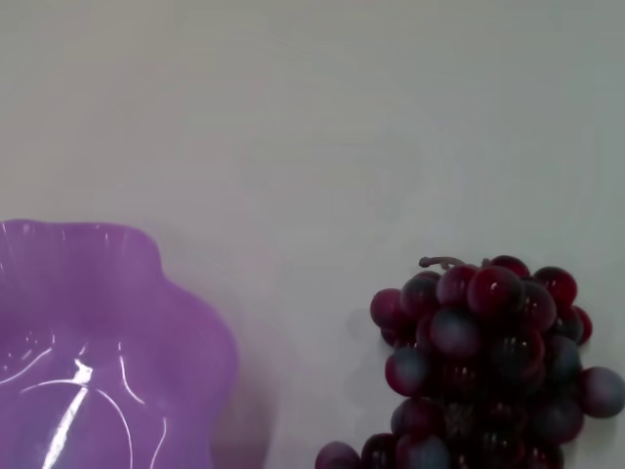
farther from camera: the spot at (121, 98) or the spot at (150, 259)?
The spot at (121, 98)

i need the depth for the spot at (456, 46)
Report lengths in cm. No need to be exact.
38 cm

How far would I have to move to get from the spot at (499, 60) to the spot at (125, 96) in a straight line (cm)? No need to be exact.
25 cm

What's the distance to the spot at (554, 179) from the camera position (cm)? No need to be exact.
31 cm

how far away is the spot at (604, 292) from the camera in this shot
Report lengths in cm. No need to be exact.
27 cm

